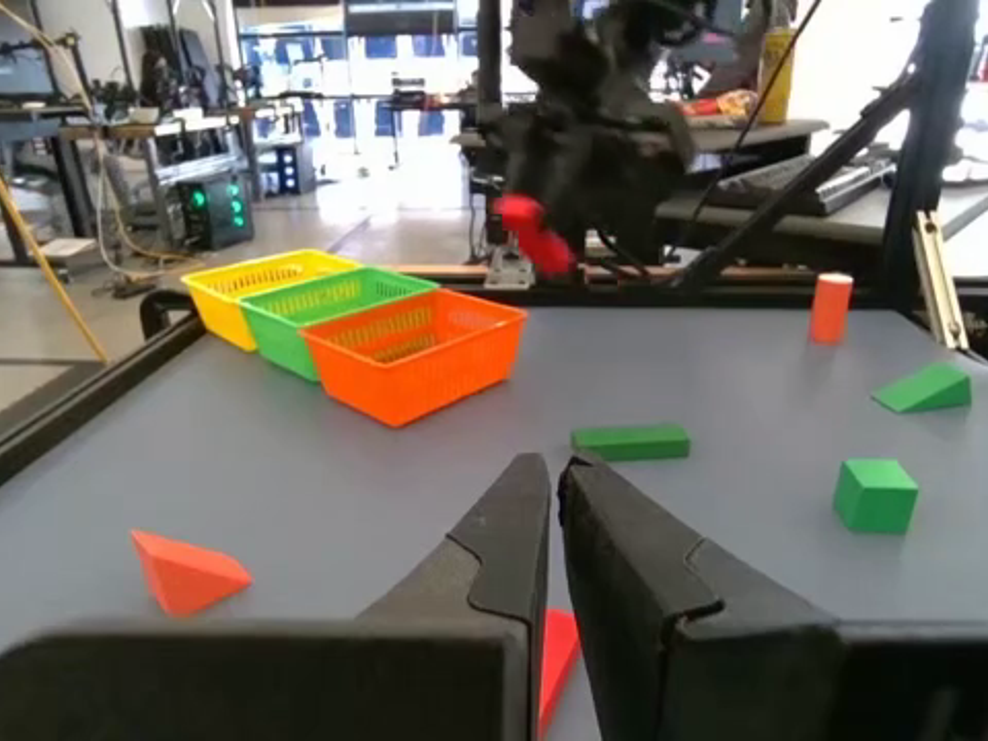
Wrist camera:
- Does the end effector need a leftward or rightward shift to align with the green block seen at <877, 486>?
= right
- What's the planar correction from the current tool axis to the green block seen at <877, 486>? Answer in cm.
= right by 19.4; down by 11.9
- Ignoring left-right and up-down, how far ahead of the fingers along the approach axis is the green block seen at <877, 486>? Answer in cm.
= 21.5
